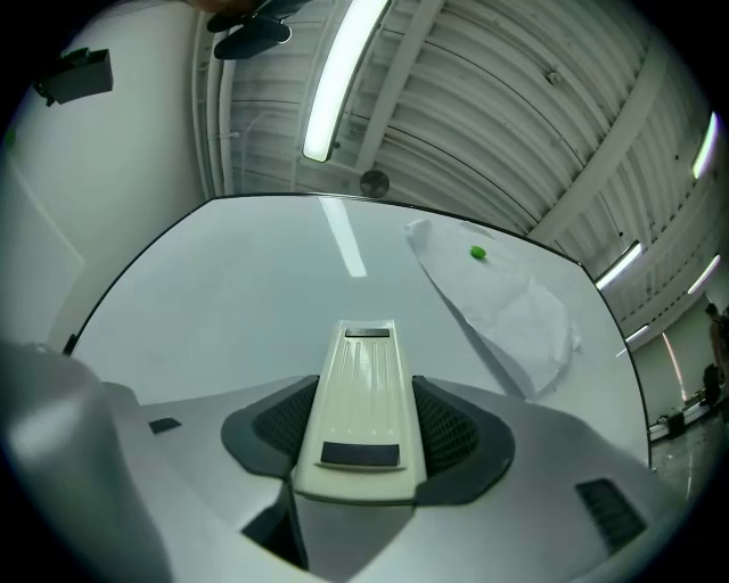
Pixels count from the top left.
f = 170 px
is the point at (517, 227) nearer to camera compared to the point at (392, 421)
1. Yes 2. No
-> 2
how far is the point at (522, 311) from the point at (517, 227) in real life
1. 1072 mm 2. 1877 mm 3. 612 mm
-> 2
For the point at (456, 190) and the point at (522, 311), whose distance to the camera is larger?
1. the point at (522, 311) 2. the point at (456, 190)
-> 2
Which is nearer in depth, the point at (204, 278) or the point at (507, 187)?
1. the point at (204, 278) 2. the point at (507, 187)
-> 1
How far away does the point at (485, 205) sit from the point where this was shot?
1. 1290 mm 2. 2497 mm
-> 1
